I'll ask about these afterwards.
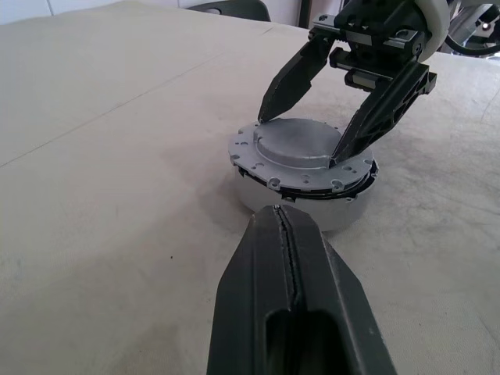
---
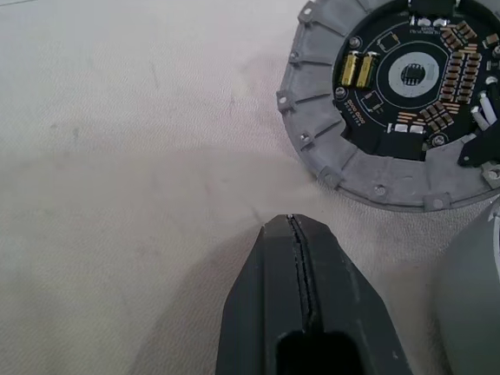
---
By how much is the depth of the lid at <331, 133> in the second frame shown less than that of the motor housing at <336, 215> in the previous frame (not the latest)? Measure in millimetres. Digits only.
78
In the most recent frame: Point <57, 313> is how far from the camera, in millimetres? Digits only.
93
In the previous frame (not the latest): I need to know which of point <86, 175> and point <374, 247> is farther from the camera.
point <86, 175>
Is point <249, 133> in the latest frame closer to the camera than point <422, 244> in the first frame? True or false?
True
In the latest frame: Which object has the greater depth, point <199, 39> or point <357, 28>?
point <199, 39>
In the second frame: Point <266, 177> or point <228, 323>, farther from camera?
point <266, 177>
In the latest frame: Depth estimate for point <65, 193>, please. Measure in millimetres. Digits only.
115
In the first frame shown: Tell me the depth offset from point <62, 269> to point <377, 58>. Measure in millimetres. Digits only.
27
